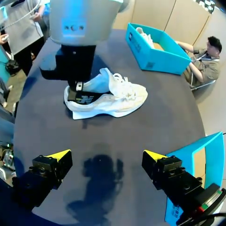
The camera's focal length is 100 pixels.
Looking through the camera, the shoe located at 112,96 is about 10 inches away.
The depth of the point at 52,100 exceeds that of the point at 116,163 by 2 inches.
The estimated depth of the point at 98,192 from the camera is 10 inches.
